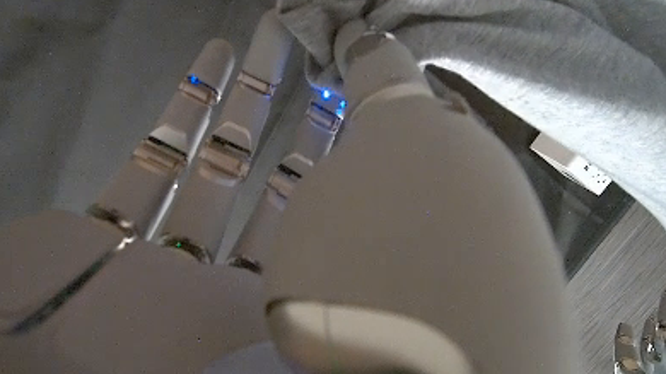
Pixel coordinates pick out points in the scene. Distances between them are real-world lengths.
The estimated distance from point (48, 200) to point (190, 4) is 215mm.
Weighing point (82, 192) against point (644, 262) for camera distance, the nearer is point (82, 192).
The camera depth at point (190, 4) is 308mm.
The camera's distance to point (77, 116) comes out to 302mm.
In camera coordinates, point (48, 200) has a depth of 321mm.
By my estimate, point (26, 142) is 291mm from the camera.
